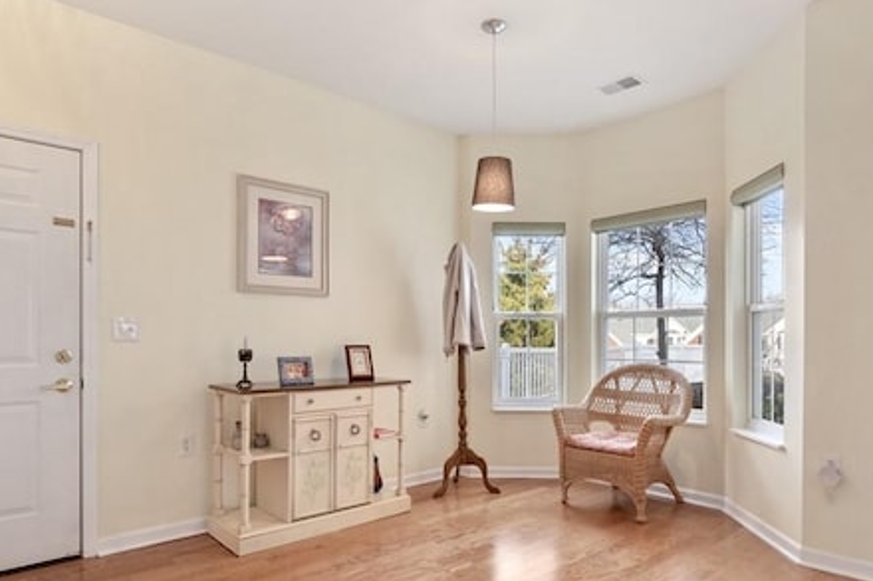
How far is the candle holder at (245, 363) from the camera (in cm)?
328.9
